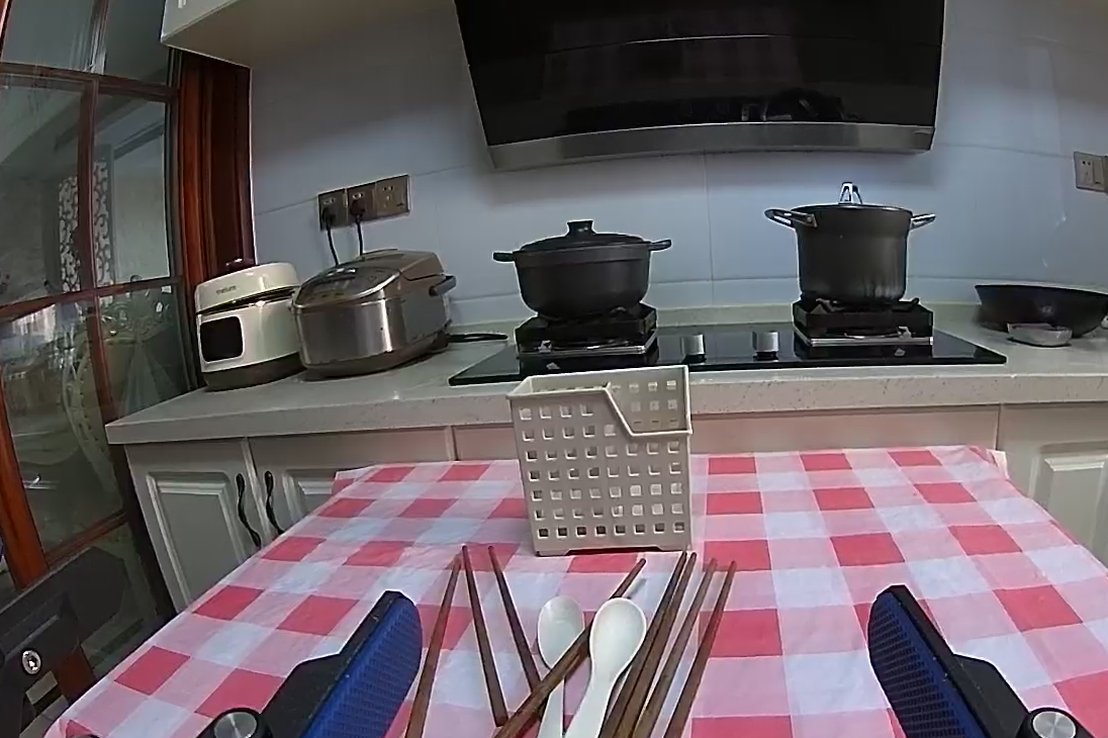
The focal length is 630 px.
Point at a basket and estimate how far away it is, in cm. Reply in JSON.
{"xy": [605, 443], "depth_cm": 51.1}
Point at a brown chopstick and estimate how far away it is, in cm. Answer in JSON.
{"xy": [695, 675], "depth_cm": 36.9}
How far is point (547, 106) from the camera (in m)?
1.09
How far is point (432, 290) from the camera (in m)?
1.14
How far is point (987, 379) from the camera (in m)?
0.71
